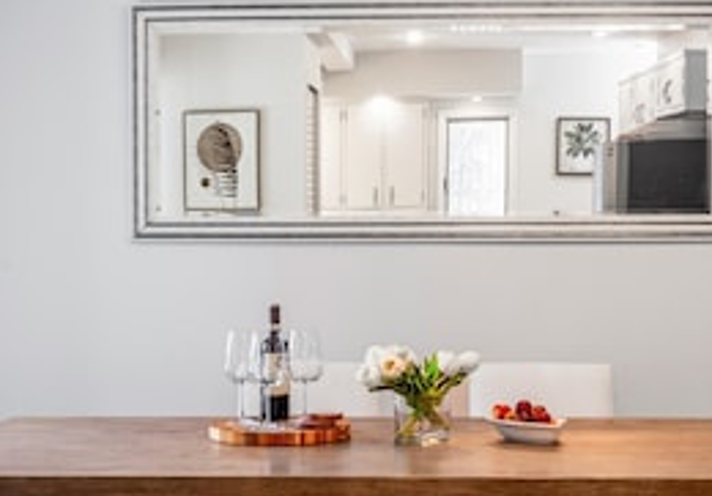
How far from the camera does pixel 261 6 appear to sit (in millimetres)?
3877

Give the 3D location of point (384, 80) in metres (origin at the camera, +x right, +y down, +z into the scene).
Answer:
(0.10, -0.55, 3.84)

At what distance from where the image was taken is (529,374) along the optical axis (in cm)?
339

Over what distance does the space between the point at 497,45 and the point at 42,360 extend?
1856mm

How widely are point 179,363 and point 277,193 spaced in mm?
662

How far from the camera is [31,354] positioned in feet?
13.0

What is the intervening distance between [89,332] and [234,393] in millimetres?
533

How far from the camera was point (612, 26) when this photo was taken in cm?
376

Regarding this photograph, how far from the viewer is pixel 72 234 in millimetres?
3976

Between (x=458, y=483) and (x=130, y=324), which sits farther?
(x=130, y=324)

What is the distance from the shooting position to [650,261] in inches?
148

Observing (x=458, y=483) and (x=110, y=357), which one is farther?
(x=110, y=357)

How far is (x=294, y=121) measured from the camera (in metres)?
3.87

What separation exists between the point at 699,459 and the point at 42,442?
1519 millimetres

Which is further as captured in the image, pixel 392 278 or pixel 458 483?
pixel 392 278

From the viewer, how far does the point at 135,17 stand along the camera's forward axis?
394 centimetres

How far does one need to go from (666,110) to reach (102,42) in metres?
1.90

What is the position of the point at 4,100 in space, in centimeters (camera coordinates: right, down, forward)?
(-117, -50, 400)

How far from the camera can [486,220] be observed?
3801 mm

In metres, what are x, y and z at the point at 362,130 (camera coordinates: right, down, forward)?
(0.03, -0.39, 3.83)

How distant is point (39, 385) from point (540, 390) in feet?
5.62
